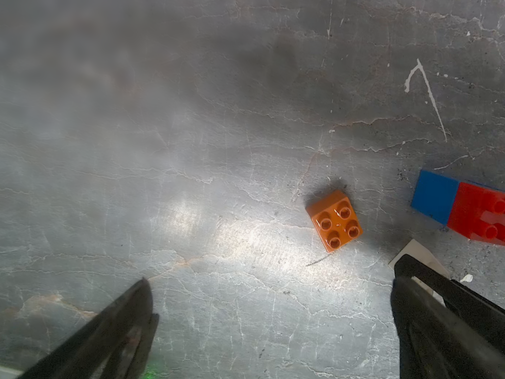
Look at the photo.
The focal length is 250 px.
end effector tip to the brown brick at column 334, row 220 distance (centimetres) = 10.0
